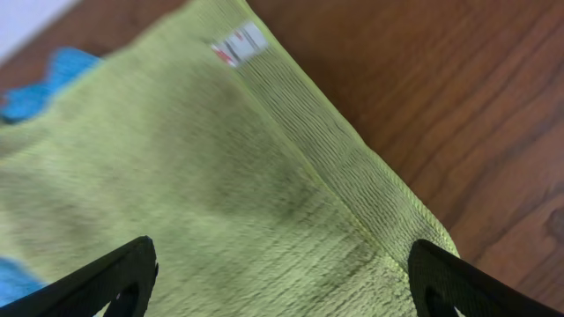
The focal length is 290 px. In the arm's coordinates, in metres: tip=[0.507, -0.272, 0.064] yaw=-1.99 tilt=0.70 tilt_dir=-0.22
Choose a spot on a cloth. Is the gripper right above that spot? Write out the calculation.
Cloth: at (198, 153)
Going straight down, the gripper lands at: (296, 252)
Offset right in the image ~ -0.054 m
Offset up in the image ~ 0.053 m
Image right, in the arm's axes = (cos(yaw), sin(yaw)) = (cos(-1.99), sin(-1.99)) = (-0.407, -0.913)
Image up, in the arm's axes = (-sin(yaw), cos(yaw)) = (0.913, -0.407)
Move = offset right * image right + offset up * image up = -0.054 * (-0.407, -0.913) + 0.053 * (0.913, -0.407) = (0.070, 0.028) m
Goal = tip + move = (0.507, -0.272) + (0.070, 0.028) = (0.577, -0.244) m
Length of the move = sqrt(0.070**2 + 0.028**2) = 0.075 m
Lined up (within 0.02 m)? 0.075 >= 0.02, so no
